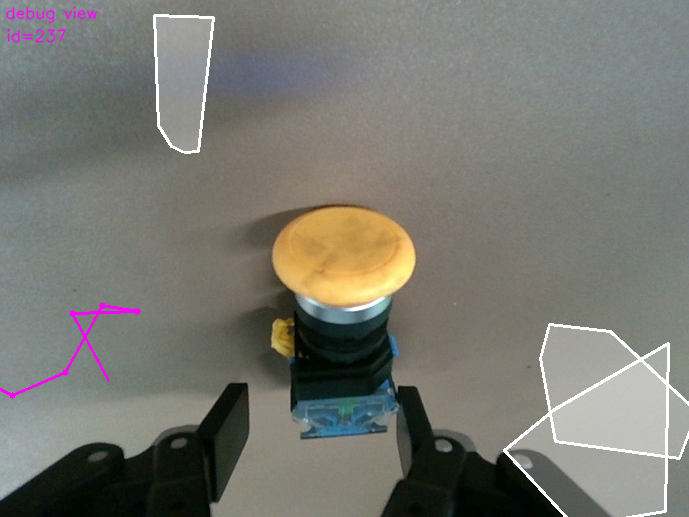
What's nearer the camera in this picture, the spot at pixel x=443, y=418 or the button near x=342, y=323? The button near x=342, y=323.
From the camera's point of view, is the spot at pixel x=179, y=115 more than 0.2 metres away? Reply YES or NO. NO.
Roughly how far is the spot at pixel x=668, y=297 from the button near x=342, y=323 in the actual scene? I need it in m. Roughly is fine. 0.14 metres.
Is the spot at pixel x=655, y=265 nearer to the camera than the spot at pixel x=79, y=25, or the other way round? The spot at pixel x=79, y=25.
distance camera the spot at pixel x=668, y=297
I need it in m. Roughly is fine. 0.17 metres.
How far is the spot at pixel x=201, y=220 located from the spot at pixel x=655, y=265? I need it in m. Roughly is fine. 0.16 metres.
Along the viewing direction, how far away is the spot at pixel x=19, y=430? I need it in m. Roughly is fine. 0.17 metres.
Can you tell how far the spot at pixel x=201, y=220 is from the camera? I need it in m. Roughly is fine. 0.12 metres.
